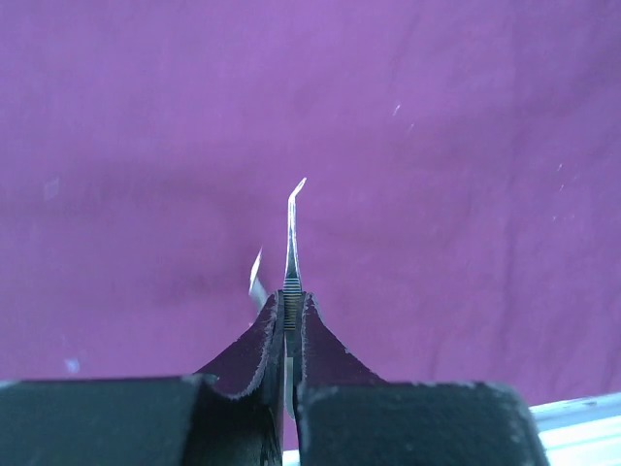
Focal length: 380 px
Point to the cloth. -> x=437, y=146
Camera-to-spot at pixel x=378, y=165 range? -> That's 0.196 m.
